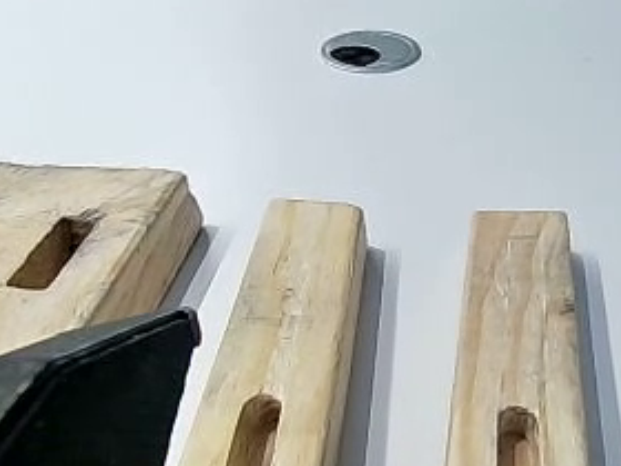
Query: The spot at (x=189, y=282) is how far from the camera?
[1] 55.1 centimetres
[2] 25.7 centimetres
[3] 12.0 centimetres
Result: 2
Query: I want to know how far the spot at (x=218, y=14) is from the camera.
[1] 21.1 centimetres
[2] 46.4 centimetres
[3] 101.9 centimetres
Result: 2
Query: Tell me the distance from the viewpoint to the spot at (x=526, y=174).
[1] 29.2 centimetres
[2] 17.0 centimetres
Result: 1
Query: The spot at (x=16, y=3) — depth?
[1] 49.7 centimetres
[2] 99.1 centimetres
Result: 1
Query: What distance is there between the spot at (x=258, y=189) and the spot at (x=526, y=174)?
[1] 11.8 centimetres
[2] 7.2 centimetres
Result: 1
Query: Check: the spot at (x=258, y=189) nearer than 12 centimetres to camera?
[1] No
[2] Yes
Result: 1
